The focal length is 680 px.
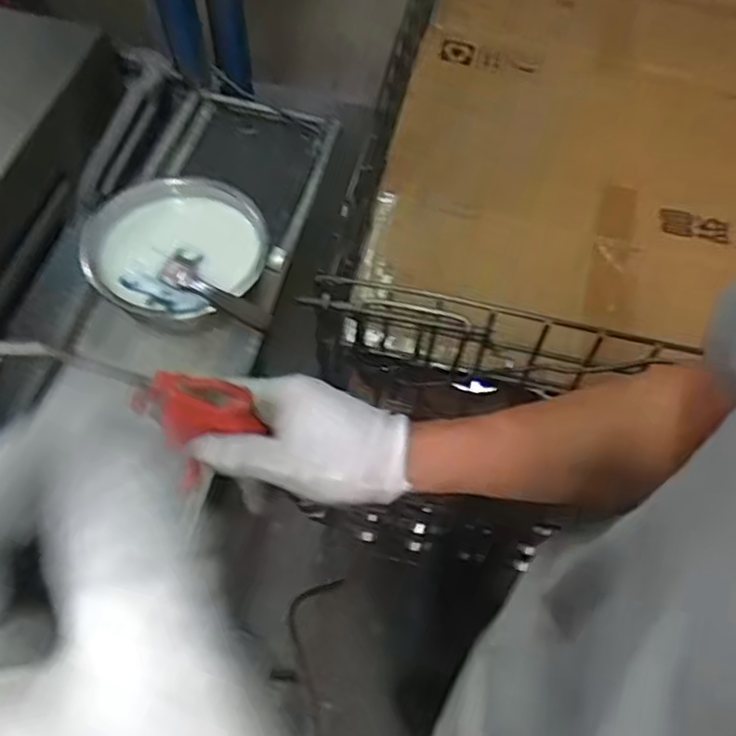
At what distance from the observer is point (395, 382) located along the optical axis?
0.753 metres

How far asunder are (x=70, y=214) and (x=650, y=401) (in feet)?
2.244

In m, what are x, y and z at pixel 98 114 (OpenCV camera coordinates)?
(-0.320, -0.301, 0.807)

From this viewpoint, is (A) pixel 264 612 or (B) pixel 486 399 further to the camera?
(A) pixel 264 612

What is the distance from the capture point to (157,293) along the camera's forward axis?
0.646 metres

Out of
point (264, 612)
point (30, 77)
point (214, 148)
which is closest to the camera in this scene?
point (30, 77)

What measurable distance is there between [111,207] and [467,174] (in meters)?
0.455

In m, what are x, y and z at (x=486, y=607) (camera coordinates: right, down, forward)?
(0.222, 0.449, 1.275)

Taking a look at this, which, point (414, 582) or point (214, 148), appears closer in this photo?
point (214, 148)

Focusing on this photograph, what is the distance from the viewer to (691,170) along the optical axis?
102.5 centimetres

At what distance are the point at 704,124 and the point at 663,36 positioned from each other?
13.4 centimetres

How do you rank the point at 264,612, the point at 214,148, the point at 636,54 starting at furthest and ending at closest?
the point at 264,612, the point at 636,54, the point at 214,148

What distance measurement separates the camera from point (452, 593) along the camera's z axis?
1.272m

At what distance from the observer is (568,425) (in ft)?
1.335

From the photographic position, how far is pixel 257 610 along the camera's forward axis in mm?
1214

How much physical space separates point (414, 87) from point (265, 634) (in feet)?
3.179

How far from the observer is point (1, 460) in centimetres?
14.3

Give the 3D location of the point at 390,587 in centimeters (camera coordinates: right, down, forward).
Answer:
(4.2, 40.7, 125.9)

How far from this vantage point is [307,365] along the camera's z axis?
0.941 meters

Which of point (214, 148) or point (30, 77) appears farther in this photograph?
point (214, 148)

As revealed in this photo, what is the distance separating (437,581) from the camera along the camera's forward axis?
126.0cm

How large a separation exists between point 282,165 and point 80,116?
0.786ft

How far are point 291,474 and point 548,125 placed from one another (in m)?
0.779
